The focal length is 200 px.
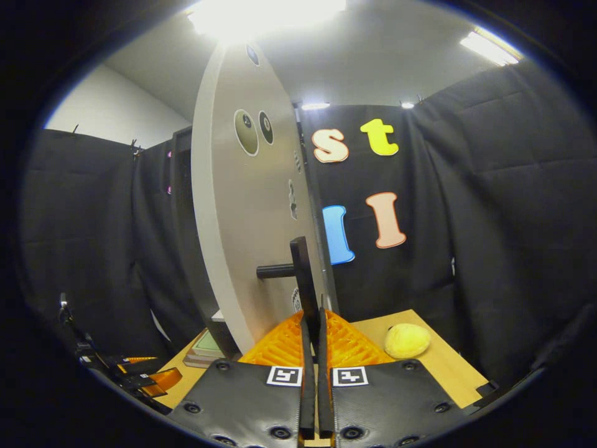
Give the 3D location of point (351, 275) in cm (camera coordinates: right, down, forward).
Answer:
(25.7, 29.1, 92.6)

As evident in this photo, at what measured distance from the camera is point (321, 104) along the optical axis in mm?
1038

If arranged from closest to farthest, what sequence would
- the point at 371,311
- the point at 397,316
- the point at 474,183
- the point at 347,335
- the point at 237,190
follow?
1. the point at 347,335
2. the point at 237,190
3. the point at 474,183
4. the point at 397,316
5. the point at 371,311

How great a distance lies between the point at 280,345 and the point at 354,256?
90.3cm

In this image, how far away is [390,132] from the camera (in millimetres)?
996

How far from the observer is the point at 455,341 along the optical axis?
61.5cm

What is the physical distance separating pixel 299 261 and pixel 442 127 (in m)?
1.169

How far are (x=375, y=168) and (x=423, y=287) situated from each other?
790 mm

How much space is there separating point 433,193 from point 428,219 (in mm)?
167

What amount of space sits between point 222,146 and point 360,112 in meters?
1.250

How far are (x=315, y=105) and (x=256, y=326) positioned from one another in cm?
130.5

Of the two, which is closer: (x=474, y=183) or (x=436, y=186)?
(x=474, y=183)

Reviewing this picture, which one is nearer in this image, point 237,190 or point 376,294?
point 237,190

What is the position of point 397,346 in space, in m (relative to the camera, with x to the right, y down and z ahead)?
(0.322, 0.471, 0.488)

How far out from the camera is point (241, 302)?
0.095 meters

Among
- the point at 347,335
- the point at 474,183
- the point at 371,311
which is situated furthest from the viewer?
the point at 371,311

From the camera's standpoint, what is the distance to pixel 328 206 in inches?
37.30

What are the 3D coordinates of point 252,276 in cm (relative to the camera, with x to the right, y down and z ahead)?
(-2.8, 3.5, 11.3)

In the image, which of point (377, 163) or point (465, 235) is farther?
point (377, 163)

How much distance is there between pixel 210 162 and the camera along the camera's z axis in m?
0.090

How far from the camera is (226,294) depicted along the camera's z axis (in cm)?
9.4

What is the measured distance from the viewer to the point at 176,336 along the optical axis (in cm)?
90.5

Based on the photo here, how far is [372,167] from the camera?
38.52 inches
